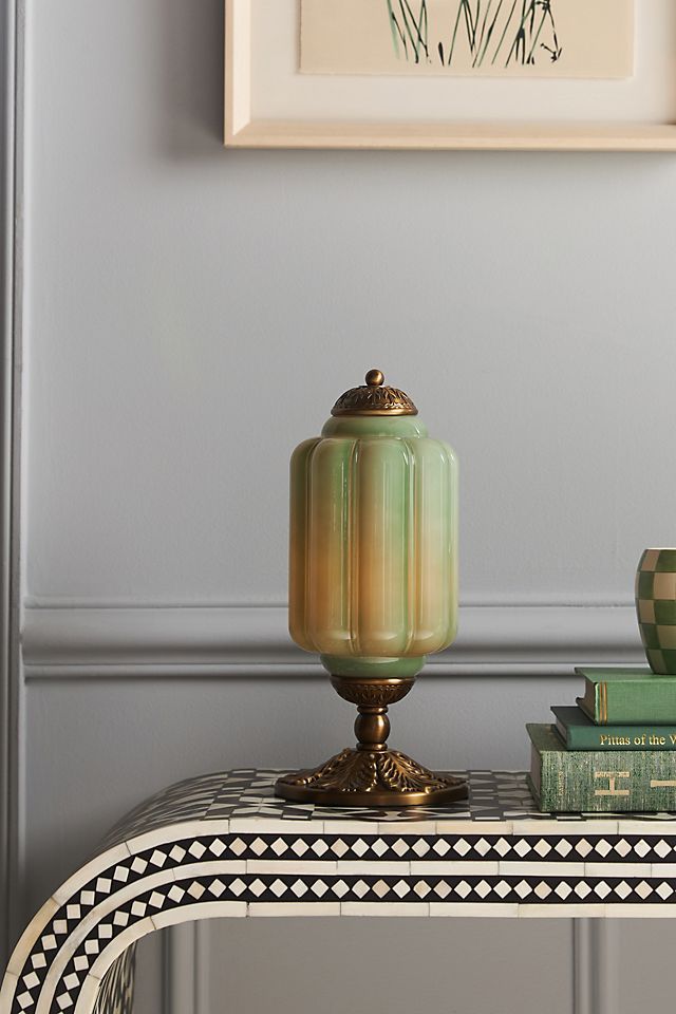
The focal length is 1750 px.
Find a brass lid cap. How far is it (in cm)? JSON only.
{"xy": [374, 399], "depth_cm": 146.3}
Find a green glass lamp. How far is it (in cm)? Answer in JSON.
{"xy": [374, 582], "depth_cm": 142.0}
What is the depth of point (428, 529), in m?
1.43
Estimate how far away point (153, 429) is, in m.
1.68
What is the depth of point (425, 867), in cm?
135.8
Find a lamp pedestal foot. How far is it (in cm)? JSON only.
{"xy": [372, 758], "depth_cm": 144.3}
